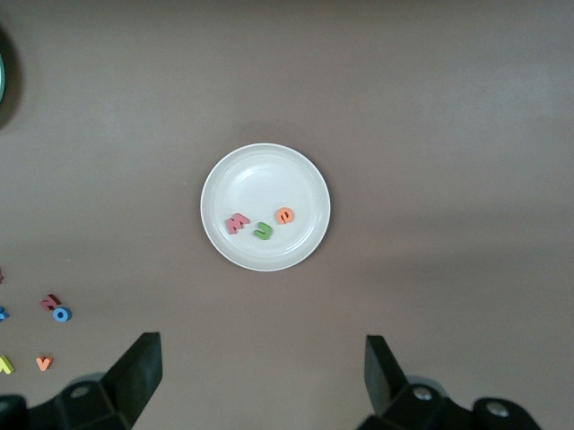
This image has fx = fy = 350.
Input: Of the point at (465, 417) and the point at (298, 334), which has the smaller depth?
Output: The point at (465, 417)
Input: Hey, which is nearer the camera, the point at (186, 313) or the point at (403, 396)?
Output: The point at (403, 396)
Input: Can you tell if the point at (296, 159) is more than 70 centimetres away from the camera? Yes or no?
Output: No
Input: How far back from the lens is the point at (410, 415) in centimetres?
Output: Approx. 9.5 centimetres
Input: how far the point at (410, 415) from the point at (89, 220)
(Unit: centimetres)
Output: Approx. 59.5 centimetres
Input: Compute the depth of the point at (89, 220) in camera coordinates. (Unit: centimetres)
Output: Approx. 56.5 centimetres
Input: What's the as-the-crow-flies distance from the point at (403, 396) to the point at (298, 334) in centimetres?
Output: Approx. 50.9 centimetres
